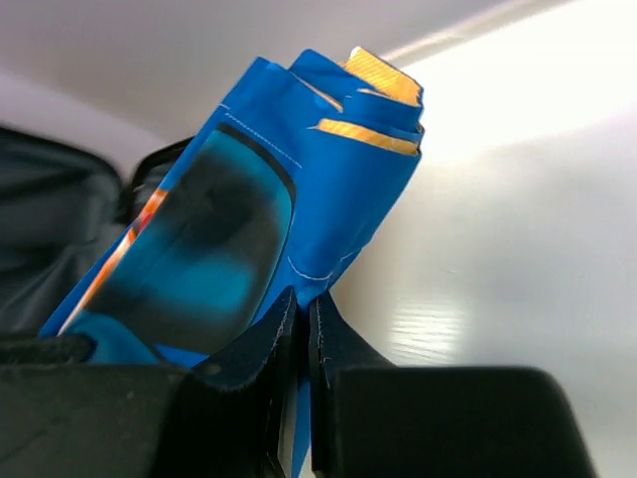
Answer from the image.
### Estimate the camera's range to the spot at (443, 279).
around 375 millimeters

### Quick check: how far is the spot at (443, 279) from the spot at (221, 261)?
around 222 millimeters

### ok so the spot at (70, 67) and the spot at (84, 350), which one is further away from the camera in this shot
the spot at (70, 67)

